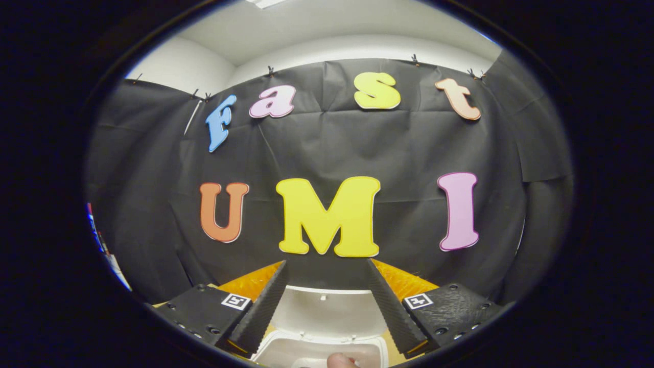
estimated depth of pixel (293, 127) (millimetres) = 579
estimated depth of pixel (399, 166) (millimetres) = 500
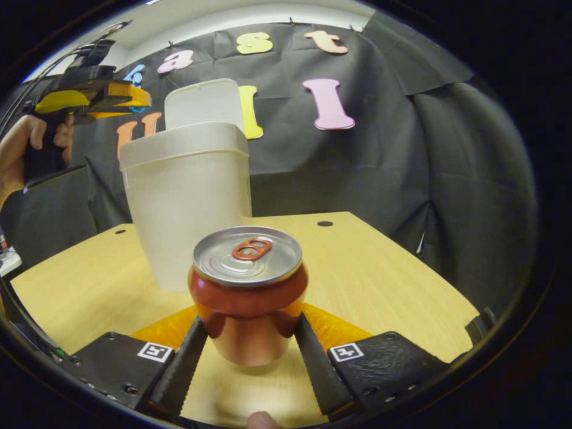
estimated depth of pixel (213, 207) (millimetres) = 254
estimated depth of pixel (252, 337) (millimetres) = 80
